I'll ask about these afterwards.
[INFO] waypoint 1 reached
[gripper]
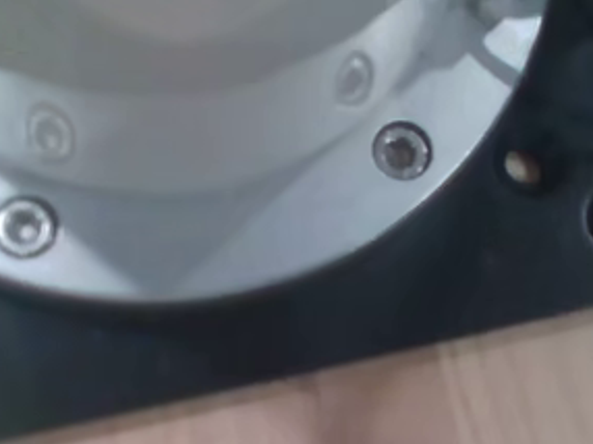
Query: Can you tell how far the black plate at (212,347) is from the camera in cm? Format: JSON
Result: {"result_cm": 18.3}
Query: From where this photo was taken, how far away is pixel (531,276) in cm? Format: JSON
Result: {"result_cm": 19.0}
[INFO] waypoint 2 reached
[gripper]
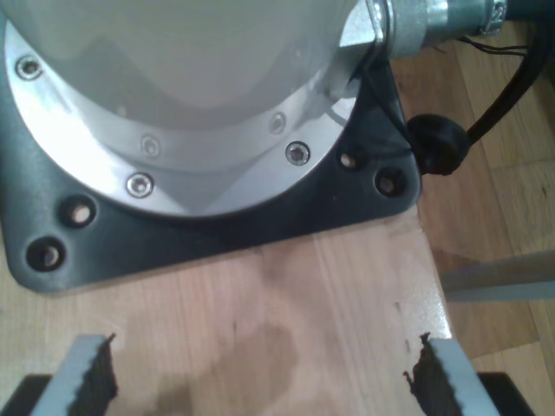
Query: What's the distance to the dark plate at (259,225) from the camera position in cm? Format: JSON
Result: {"result_cm": 18.6}
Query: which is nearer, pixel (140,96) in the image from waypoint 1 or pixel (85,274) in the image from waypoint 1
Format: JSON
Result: {"result": "pixel (140,96) in the image from waypoint 1"}
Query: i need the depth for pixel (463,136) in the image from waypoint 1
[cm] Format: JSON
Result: {"result_cm": 18.4}
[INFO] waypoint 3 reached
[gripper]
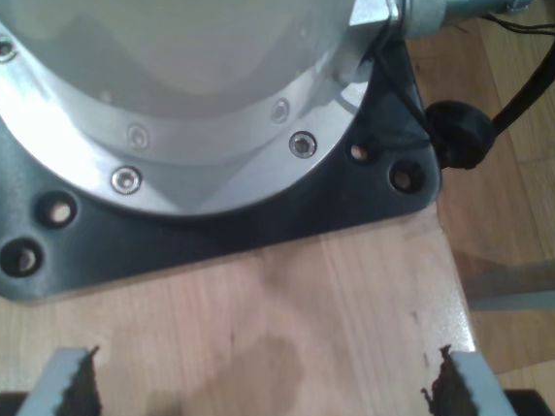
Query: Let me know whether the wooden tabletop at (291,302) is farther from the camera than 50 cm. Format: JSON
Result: {"result": false}
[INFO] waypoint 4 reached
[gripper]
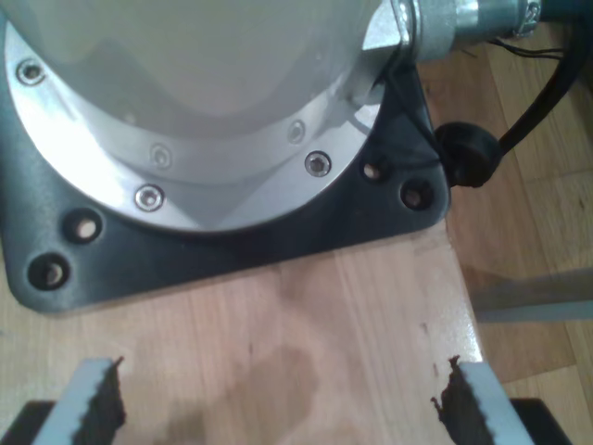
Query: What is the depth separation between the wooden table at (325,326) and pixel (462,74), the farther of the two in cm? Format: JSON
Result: {"result_cm": 95.1}
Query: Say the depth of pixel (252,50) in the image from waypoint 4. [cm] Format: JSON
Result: {"result_cm": 10.7}
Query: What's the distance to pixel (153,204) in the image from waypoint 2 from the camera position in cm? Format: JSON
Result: {"result_cm": 17.3}
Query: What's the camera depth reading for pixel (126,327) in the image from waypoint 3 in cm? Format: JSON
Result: {"result_cm": 18.0}
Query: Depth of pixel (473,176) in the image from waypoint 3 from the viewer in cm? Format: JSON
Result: {"result_cm": 108.2}
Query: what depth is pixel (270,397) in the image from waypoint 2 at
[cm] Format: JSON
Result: {"result_cm": 18.2}
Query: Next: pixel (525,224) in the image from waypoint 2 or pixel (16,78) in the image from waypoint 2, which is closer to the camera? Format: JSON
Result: {"result": "pixel (16,78) in the image from waypoint 2"}
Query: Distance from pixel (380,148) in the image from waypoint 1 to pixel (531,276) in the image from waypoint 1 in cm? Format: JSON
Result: {"result_cm": 3.1}
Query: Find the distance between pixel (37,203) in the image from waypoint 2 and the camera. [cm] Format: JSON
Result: {"result_cm": 17.7}
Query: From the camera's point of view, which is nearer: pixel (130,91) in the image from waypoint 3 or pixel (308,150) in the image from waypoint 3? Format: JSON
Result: {"result": "pixel (130,91) in the image from waypoint 3"}
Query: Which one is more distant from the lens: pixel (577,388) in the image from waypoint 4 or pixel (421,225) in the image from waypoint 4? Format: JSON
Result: {"result": "pixel (577,388) in the image from waypoint 4"}
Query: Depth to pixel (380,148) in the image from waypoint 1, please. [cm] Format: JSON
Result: {"result_cm": 18.2}
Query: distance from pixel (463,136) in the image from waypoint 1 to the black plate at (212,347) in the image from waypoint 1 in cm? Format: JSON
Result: {"result_cm": 4.8}
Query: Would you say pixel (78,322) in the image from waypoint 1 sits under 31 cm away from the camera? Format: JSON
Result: {"result": true}
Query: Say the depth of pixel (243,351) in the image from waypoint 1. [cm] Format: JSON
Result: {"result_cm": 18.4}
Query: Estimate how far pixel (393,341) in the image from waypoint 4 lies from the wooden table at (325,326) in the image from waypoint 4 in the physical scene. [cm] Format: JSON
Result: {"result_cm": 2.4}
